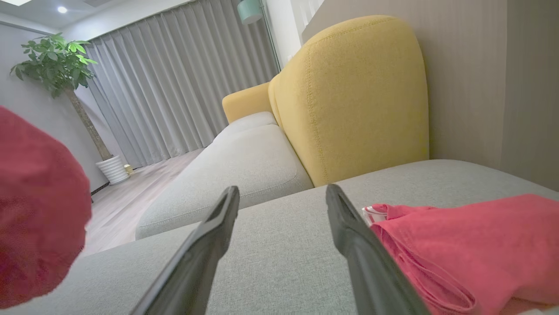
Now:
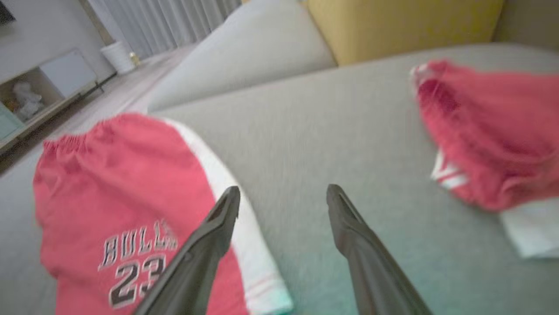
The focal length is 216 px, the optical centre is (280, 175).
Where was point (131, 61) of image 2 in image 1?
[124, 172]
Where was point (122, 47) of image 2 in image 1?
[118, 161]
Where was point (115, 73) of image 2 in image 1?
[107, 183]
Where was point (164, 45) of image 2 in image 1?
[158, 156]
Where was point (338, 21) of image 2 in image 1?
[307, 150]
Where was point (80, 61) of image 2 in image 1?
hidden
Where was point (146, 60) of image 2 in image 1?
[140, 169]
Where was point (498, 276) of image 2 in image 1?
out of view
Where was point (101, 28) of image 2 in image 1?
[101, 145]
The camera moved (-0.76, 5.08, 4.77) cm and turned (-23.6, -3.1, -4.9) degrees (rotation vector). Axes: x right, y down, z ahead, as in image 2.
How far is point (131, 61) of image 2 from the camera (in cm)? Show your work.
Same point in image 1: (124, 172)
Lens distortion: small
Without the rotation = (124, 172) rotated by (23.6, 3.1, 4.9) degrees = (130, 65)
Shift in y = 65 − 61 = 4 px, too small to triangulate
Estimated depth ≈ 286.1 cm
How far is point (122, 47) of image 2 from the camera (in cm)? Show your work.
Same point in image 1: (118, 161)
Lens distortion: small
Without the rotation = (118, 161) rotated by (23.6, 3.1, 4.9) degrees = (121, 51)
Shift in y = 51 − 47 = 4 px, too small to triangulate
Estimated depth ≈ 275.7 cm
